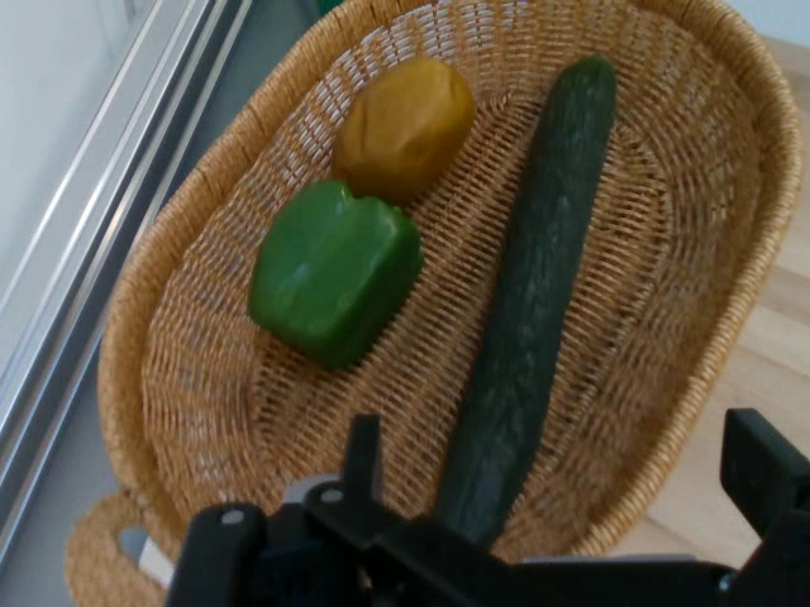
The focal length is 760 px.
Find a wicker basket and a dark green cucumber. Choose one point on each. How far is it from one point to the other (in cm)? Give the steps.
Wicker basket: at (218, 414), depth ≈ 38.7 cm
Dark green cucumber: at (504, 405), depth ≈ 30.1 cm
Difference across the image ≈ 13.4 cm
Depth difference = 38.7 - 30.1 = 8.6 cm
Straight-line distance = √(difference across the image² + depth difference²) = √(13.4² + 8.6²) = 15.9 cm
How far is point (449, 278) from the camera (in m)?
0.403
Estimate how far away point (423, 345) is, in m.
0.389
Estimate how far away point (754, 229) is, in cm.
32.2
